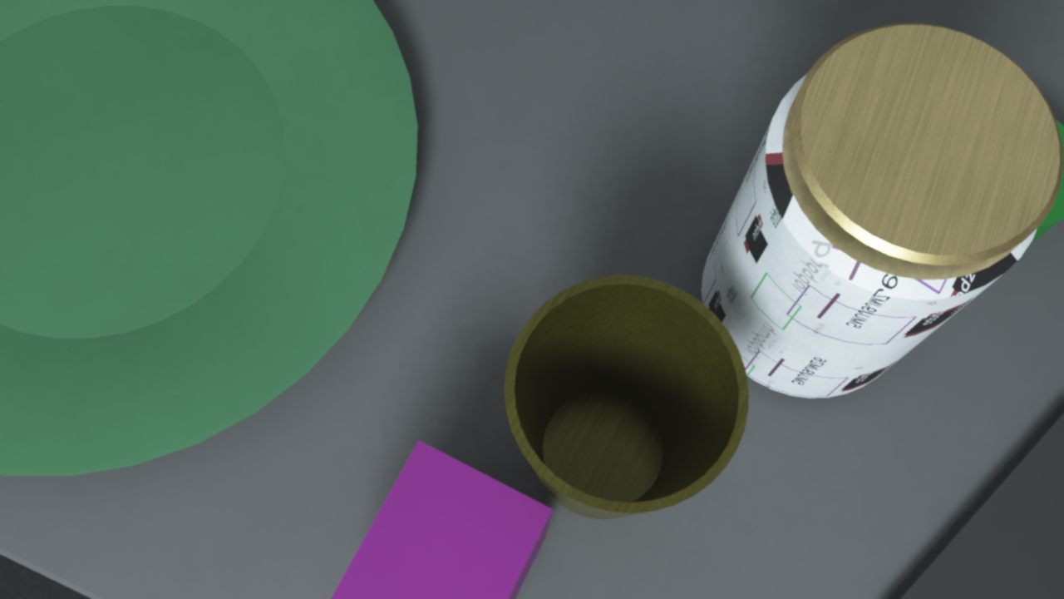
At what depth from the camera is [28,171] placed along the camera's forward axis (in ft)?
1.41

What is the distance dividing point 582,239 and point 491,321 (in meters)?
0.05

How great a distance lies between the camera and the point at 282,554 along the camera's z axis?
38.5 cm

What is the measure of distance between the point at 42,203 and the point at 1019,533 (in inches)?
15.46

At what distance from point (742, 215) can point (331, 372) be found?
0.551ft

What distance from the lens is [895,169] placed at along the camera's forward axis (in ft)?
0.95

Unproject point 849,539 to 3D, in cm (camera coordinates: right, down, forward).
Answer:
(11.6, 8.8, 39.0)

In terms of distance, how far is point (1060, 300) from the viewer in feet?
1.39

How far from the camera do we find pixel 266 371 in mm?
392

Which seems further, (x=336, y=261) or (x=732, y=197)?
(x=732, y=197)

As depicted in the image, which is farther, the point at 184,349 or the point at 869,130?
the point at 184,349

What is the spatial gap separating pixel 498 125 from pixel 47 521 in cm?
23.0

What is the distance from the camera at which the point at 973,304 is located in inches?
16.61

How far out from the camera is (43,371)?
397 mm

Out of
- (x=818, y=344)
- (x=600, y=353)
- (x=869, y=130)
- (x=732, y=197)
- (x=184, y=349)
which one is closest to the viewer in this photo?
(x=869, y=130)

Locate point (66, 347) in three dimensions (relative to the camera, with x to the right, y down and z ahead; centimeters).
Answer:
(-17.6, 1.8, 40.3)

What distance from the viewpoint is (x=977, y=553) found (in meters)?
0.38

